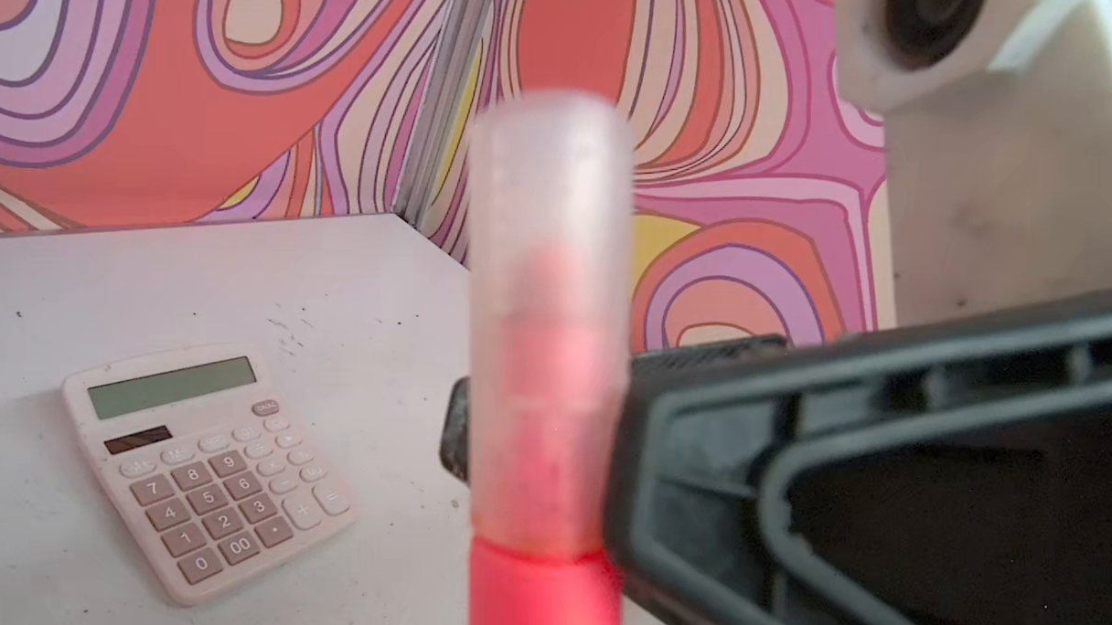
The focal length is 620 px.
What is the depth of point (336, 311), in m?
0.59
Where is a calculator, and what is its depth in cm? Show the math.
Position in the image: (227, 492)
Endpoints: (149, 355), (272, 567)
Size in pixels = sqrt((272 - 149)^2 + (567 - 355)^2) = 245 px
Physical size: about 14.8 cm
Distance from the camera = focal length * physical size / size in pixels = 620 * 14.8 / 245 = 37.5 cm
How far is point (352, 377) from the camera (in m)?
0.52
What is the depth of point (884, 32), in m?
0.12
